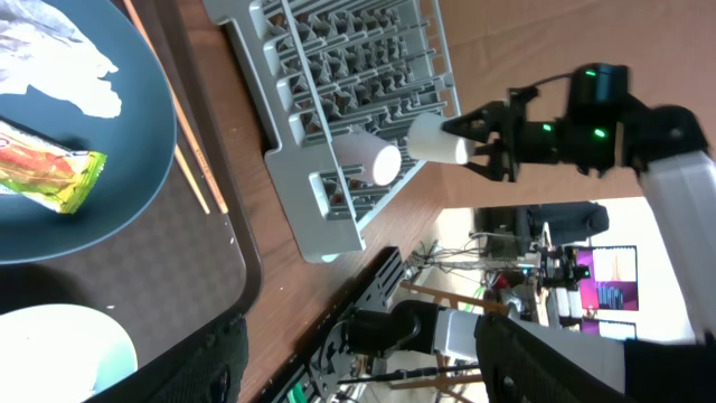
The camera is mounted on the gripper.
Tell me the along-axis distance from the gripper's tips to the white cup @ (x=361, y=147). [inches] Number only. 15.9
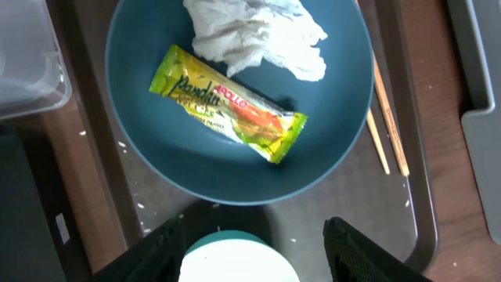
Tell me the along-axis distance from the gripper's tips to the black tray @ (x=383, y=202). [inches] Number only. 5.5
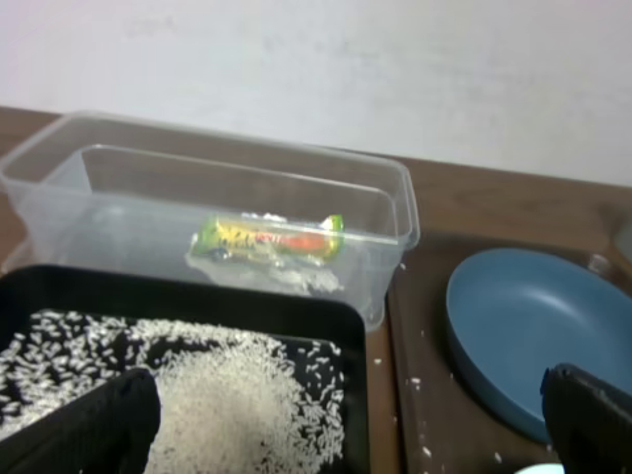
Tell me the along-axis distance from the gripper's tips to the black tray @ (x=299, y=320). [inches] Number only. 8.4
